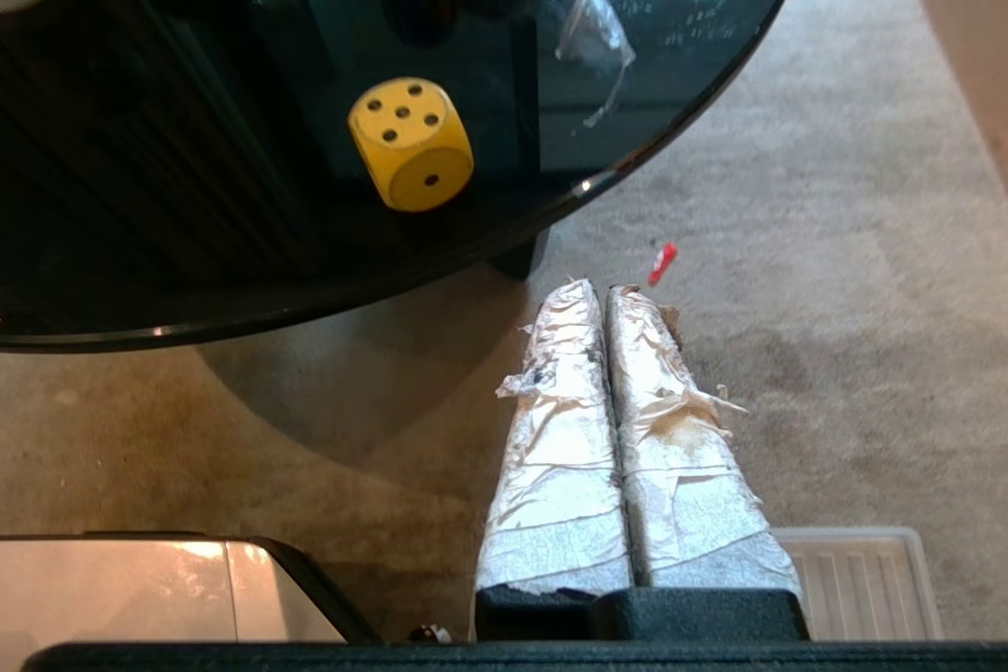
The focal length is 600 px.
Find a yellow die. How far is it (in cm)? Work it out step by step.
Position in the image: (412, 144)
Endpoints: (384, 82), (442, 204)
Size in pixels = sqrt((442 - 384)^2 + (204 - 82)^2) = 135 px
Real size ≈ 6.7 cm
Depth = focal length * real size / size in pixels = 600 * 6.7 / 135 = 29.8 cm
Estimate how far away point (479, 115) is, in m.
0.362
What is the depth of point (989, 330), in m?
0.779
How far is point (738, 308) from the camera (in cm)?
79.4
